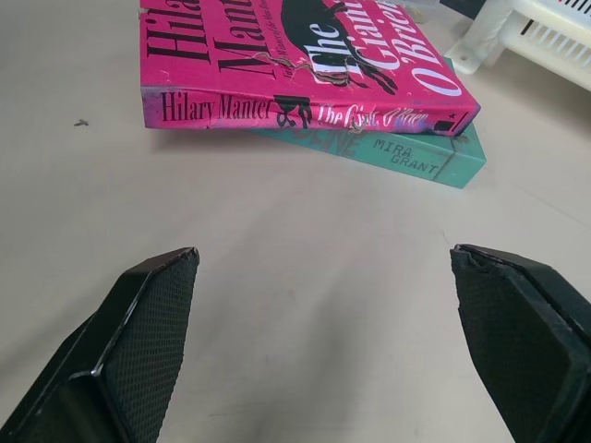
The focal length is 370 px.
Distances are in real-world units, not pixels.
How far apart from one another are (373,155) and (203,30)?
0.491 ft

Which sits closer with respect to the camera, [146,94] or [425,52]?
[146,94]

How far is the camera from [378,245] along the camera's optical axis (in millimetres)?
230

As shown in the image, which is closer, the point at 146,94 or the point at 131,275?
the point at 131,275

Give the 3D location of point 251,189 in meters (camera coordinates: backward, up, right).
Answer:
(-0.237, 0.020, -0.025)

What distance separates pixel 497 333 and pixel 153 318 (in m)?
0.07

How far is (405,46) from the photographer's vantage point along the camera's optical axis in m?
0.31

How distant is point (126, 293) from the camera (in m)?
0.07

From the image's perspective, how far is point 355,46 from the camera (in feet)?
0.94

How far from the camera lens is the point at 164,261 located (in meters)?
0.08

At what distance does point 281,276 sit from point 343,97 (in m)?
0.12

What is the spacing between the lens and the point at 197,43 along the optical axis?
9.11 inches

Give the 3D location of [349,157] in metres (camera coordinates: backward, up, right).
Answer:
(-0.282, 0.049, 0.046)

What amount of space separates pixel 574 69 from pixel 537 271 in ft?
1.38

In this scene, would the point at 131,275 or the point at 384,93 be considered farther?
the point at 384,93

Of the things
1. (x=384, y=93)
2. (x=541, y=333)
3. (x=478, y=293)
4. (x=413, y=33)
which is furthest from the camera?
(x=413, y=33)

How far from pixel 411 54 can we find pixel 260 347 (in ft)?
0.87

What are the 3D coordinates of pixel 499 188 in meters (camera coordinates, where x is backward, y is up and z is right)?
(-0.310, 0.028, 0.180)

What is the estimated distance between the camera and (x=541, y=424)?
0.205 feet

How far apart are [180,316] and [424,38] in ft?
1.11

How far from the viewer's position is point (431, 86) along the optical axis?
0.28 m

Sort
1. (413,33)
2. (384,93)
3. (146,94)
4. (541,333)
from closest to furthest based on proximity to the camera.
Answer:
1. (541,333)
2. (146,94)
3. (384,93)
4. (413,33)

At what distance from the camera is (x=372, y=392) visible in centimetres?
16.3
